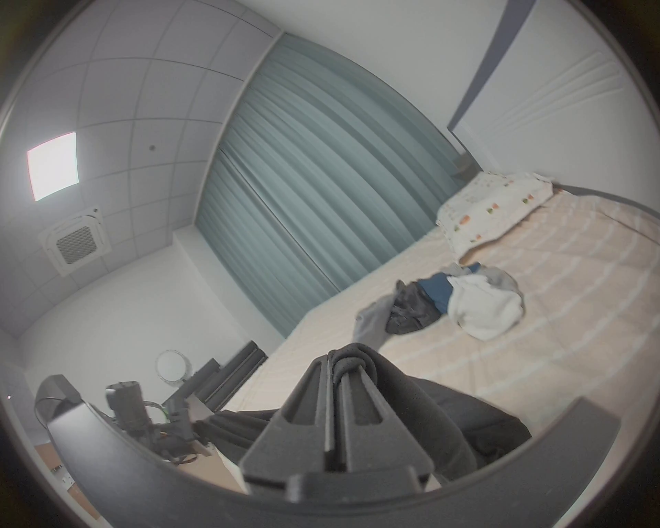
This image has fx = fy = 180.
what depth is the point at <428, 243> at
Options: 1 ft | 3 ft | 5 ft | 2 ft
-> 3 ft
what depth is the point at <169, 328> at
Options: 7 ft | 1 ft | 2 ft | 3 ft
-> 7 ft
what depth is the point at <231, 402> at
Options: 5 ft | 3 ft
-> 3 ft
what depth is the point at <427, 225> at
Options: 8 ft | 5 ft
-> 5 ft
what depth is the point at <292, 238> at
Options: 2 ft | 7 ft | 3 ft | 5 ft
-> 7 ft
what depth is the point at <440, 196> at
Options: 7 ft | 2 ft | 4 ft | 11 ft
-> 4 ft
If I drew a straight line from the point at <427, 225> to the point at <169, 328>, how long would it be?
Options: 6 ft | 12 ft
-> 12 ft
